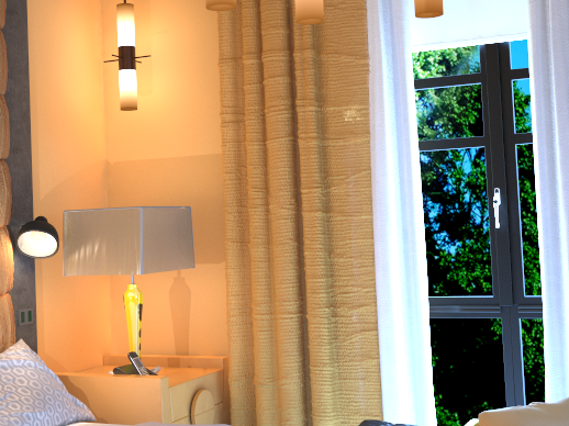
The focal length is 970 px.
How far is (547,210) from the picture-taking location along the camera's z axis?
13.7ft

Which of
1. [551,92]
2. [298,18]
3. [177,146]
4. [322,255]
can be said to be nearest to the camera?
[298,18]

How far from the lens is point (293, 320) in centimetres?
448

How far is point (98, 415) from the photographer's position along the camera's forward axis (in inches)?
170

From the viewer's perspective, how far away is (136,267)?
13.9ft

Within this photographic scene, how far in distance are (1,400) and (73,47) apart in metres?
1.93

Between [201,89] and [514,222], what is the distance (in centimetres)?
165

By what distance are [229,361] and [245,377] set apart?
105mm

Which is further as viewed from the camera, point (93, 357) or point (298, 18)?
point (93, 357)

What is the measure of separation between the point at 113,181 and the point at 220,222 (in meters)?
0.66

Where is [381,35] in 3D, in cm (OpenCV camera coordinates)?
(44, -80, 438)

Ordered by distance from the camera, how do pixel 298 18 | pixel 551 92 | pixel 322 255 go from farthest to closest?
pixel 322 255
pixel 551 92
pixel 298 18

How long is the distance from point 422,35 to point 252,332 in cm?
163

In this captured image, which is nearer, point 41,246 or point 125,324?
point 41,246

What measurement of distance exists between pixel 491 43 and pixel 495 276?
1083 millimetres

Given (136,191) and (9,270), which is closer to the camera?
(9,270)

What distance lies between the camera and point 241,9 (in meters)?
4.65

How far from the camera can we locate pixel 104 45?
5.11 meters

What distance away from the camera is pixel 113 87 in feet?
16.7

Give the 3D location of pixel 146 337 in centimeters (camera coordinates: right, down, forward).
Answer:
(-71, 64, 502)

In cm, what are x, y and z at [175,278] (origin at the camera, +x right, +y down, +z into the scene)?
(-56, 33, 496)

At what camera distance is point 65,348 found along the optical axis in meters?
4.72

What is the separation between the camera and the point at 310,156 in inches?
175
